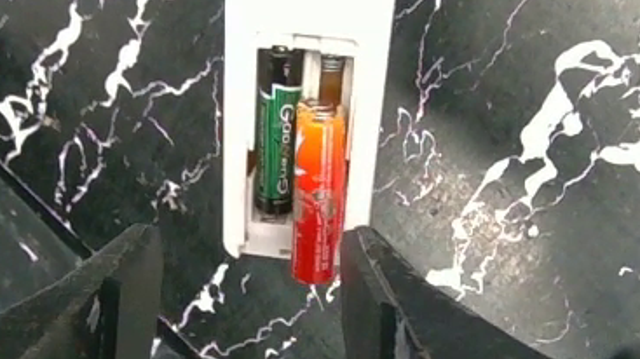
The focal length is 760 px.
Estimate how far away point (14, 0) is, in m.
0.366
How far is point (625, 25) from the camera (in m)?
0.271
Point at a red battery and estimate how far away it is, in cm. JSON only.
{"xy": [318, 119], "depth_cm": 16.6}
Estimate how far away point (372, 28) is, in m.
0.157
